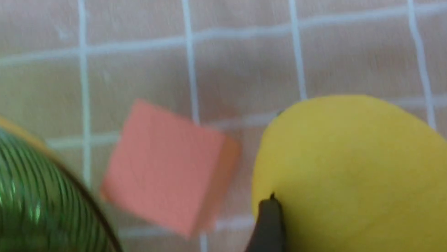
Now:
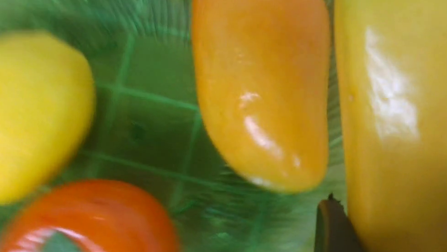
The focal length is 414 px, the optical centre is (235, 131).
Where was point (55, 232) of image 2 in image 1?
out of view
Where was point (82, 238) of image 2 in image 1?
out of view
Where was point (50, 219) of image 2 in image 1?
out of view
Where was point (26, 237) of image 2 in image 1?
out of view
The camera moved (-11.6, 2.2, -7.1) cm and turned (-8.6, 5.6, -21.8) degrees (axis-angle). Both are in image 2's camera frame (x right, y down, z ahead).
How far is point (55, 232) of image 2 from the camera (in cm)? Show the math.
In image 1: out of view, so can't triangulate
Depth ≈ 18.0 cm
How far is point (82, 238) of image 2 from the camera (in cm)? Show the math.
In image 1: out of view, so can't triangulate
Depth ≈ 17.9 cm
